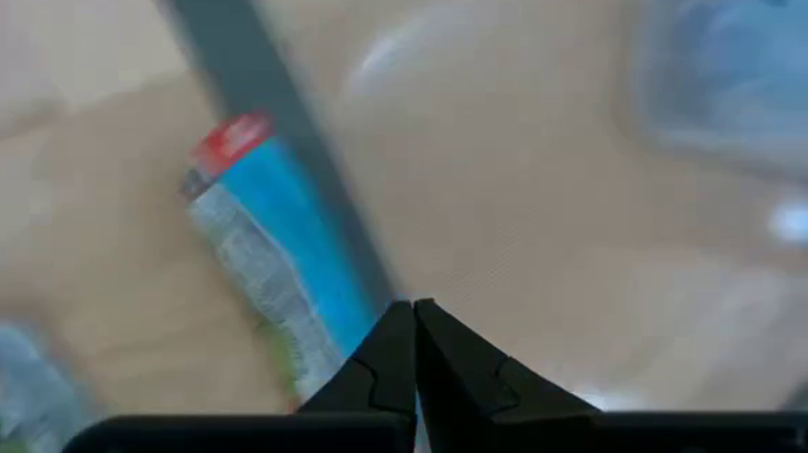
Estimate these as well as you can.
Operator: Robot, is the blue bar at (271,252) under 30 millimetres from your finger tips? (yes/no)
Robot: No.
